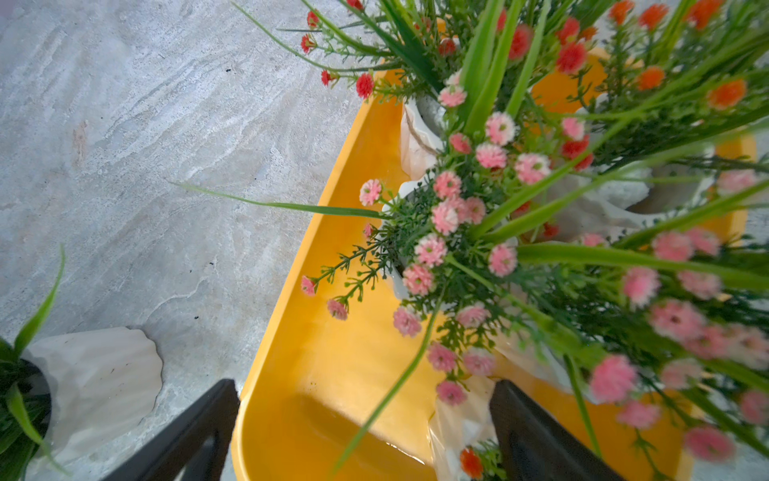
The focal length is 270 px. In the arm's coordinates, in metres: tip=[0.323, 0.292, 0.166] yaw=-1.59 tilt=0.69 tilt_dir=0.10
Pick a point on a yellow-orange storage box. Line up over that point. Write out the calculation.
Yellow-orange storage box: at (291, 291)
Spot straight below the gripper: (386, 340)
Gap right in the image ≈ -0.066 m
Gap up in the image ≈ 0.038 m
Image right, in the arm's axes = (cos(yaw), sin(yaw)) = (cos(-1.59), sin(-1.59)) = (-0.019, -1.000)
Image up, in the arm's axes = (-sin(yaw), cos(yaw)) = (1.000, -0.019)
Move = gap right × image right + gap up × image up = -0.066 × (-0.019, -1.000) + 0.038 × (1.000, -0.019) = (0.039, 0.065) m
Target = tip + move = (0.323, 0.292) + (0.039, 0.065) = (0.362, 0.357) m
Length of the move = √(0.039² + 0.065²) = 0.076 m
Lined up before moving (within 0.02 m)? 0.076 ≥ 0.02, so no
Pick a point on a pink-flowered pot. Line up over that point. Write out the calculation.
Pink-flowered pot: at (457, 217)
Spot straight below the gripper: (386, 340)
Gap right in the image ≈ 0.032 m
Gap up in the image ≈ 0.058 m
Image right, in the arm's axes = (cos(yaw), sin(yaw)) = (cos(-1.59), sin(-1.59)) = (-0.019, -1.000)
Image up, in the arm's axes = (-sin(yaw), cos(yaw)) = (1.000, -0.019)
Move = gap right × image right + gap up × image up = 0.032 × (-0.019, -1.000) + 0.058 × (1.000, -0.019) = (0.057, -0.033) m
Target = tip + move = (0.323, 0.292) + (0.057, -0.033) = (0.380, 0.259) m
Length of the move = √(0.057² + (-0.033)²) = 0.066 m
Lined up before moving (within 0.02 m)? 0.066 ≥ 0.02, so no
